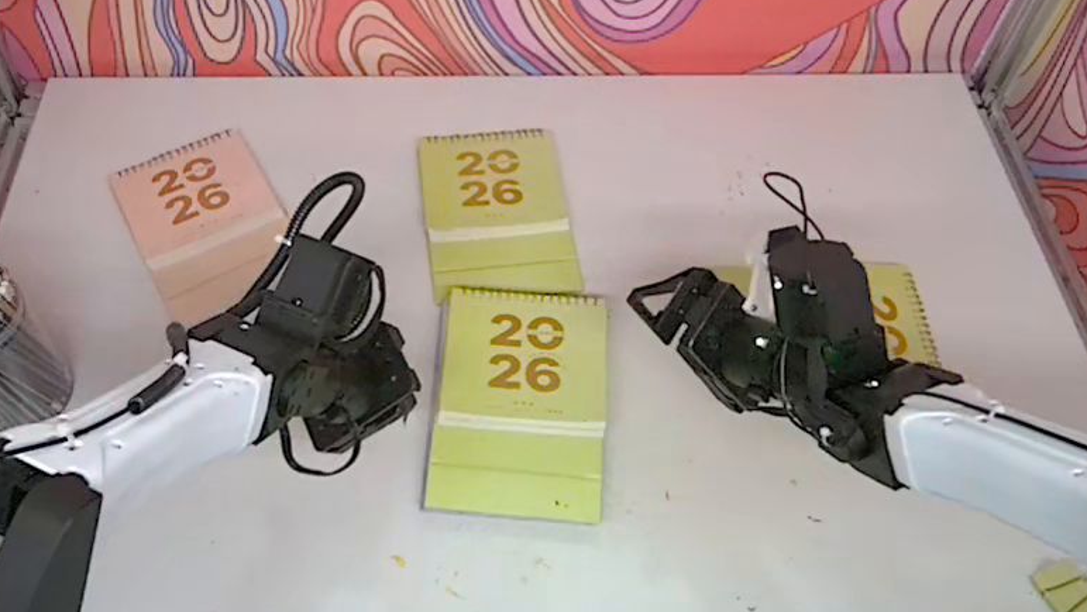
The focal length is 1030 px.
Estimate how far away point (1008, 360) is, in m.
0.99
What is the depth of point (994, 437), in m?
0.58
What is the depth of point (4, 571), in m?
0.45
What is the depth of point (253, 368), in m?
0.63
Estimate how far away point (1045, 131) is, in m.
1.18
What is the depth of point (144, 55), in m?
1.23
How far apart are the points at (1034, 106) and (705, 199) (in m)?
0.42
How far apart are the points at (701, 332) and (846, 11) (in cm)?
56.3
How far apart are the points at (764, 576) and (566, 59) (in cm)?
62.7
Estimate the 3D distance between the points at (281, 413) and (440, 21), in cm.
64.0
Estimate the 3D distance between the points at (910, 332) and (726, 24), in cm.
40.6
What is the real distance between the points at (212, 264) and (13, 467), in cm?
57.6
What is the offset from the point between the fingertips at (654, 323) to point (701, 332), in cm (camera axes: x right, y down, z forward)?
1.5, -0.8, -10.9
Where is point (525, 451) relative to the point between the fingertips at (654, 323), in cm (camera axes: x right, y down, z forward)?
-11.5, 11.3, -0.2
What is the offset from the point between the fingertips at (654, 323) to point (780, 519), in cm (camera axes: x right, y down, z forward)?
10.7, 16.9, -1.2
